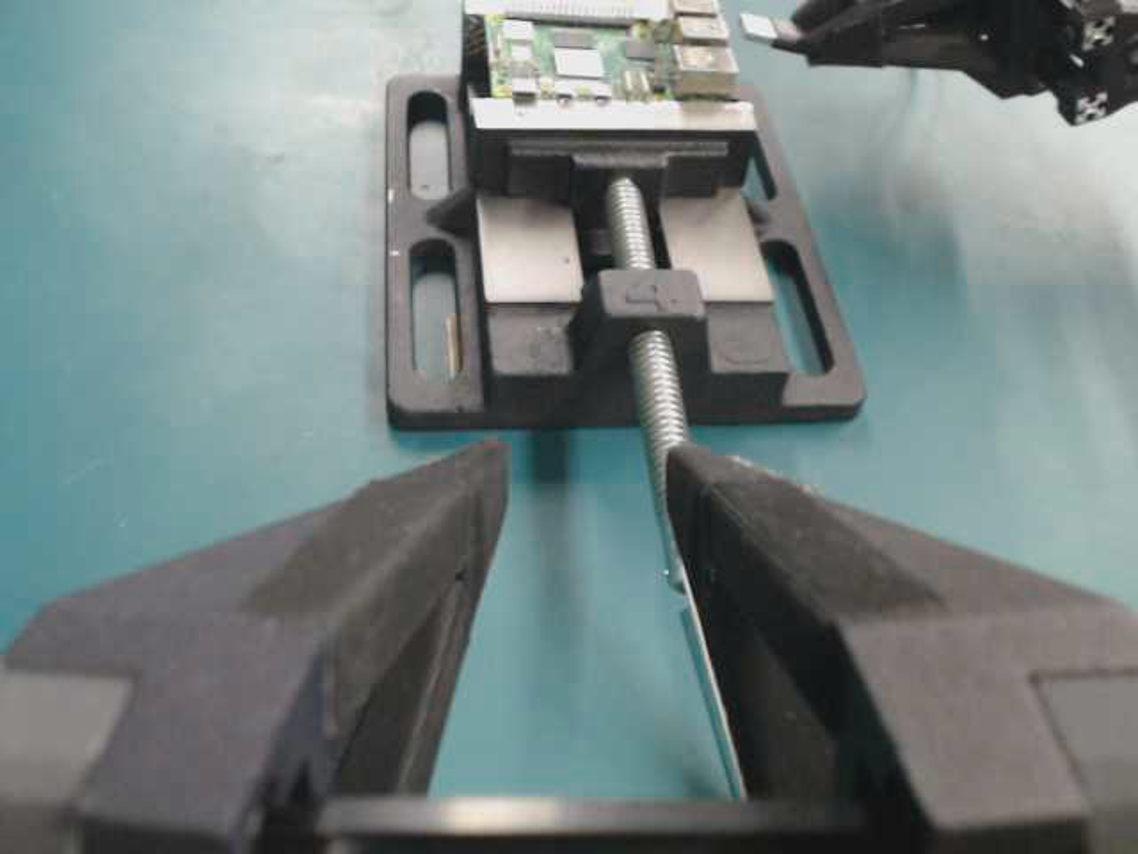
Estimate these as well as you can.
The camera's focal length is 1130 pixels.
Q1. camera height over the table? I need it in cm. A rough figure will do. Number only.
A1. 30

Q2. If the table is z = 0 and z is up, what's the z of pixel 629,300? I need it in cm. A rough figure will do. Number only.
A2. 6

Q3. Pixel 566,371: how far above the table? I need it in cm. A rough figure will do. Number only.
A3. 3

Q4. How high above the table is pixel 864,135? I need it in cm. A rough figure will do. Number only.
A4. 0

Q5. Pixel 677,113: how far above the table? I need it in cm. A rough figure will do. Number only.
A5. 6

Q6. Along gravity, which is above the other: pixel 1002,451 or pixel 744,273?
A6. pixel 744,273

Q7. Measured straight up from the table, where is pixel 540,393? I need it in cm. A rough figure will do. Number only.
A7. 2

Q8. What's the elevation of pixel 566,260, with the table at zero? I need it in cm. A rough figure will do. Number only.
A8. 3

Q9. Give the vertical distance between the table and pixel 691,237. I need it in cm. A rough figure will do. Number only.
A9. 3

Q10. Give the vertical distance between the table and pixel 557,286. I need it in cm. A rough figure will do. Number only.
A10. 3

